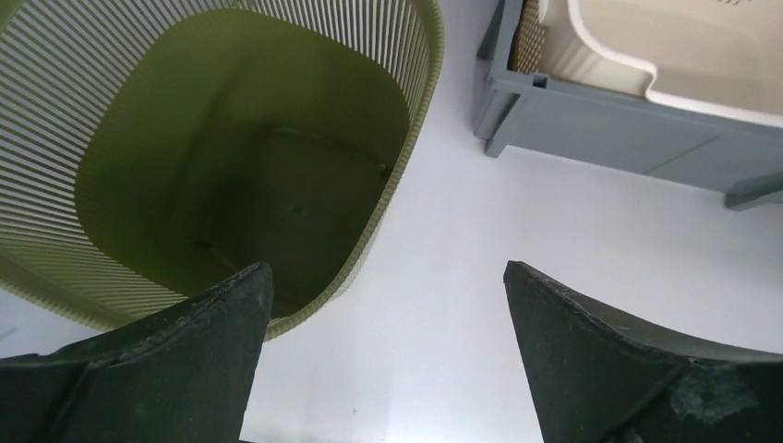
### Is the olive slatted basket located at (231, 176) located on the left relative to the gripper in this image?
yes

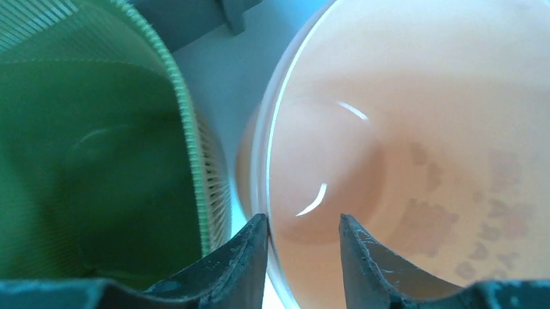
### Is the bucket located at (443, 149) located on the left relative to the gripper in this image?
no

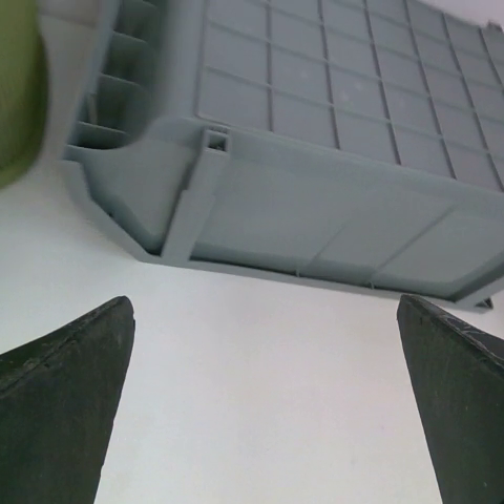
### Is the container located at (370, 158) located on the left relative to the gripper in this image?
no

